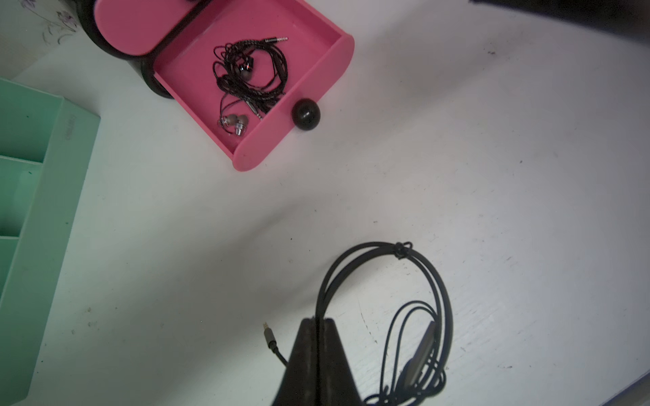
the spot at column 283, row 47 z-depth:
28.0 centimeters
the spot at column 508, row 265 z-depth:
20.5 centimeters
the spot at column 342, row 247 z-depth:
23.0 centimeters
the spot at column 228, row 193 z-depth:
26.3 centimeters
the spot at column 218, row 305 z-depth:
23.8 centimeters
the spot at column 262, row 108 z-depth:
25.8 centimeters
